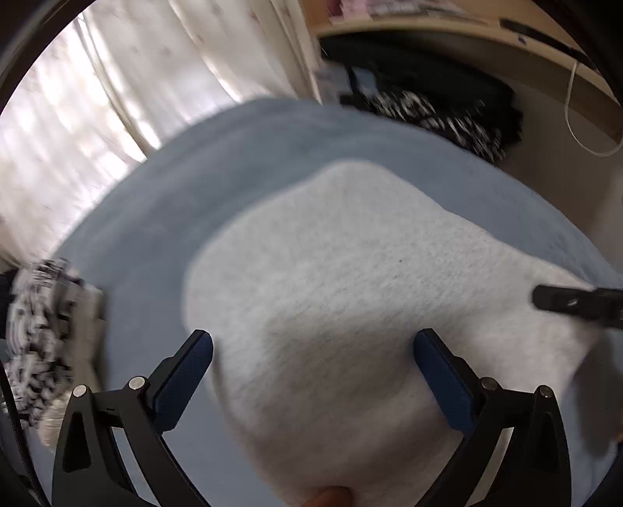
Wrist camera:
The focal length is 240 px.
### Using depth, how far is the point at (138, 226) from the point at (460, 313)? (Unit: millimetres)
Around 583 millimetres.

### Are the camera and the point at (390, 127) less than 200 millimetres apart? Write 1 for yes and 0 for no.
0

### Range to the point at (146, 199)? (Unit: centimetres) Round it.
Around 50 centimetres.

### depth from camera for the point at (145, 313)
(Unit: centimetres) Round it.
Around 30 centimetres.

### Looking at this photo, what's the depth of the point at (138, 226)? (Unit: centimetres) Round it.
Around 44 centimetres.

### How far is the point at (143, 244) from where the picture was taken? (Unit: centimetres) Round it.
Around 40 centimetres.

